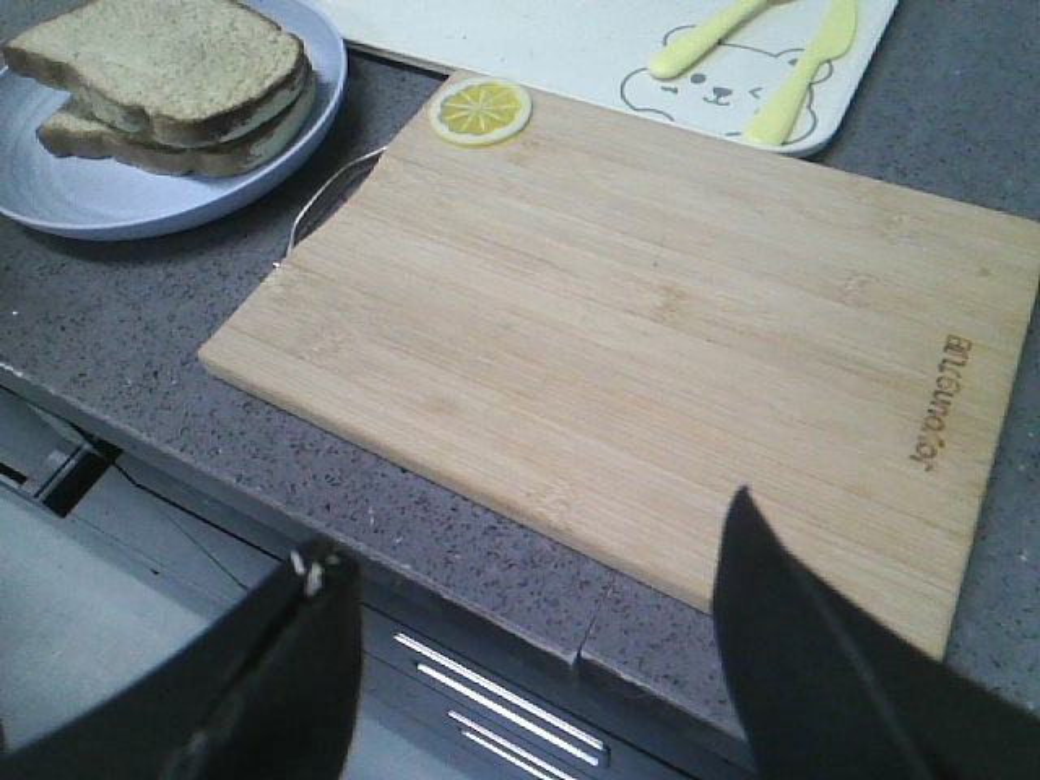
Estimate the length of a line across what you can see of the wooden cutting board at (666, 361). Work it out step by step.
Real size ≈ 32.6 cm
Edges: (286, 261), (993, 448)
Size in the image = √((993 − 286)² + (448 − 261)²) = 731 px
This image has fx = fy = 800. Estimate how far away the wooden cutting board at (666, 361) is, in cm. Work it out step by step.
Distance from the camera = focal length × real size / size in the image = 800 × 32.6 / 731 = 35.7 cm
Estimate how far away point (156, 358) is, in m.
0.395
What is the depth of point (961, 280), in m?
0.363
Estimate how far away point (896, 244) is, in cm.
37.8
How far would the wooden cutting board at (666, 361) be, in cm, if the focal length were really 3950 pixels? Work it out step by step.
Distance from the camera = focal length × real size / size in the image = 3950 × 32.6 / 731 = 176.2 cm
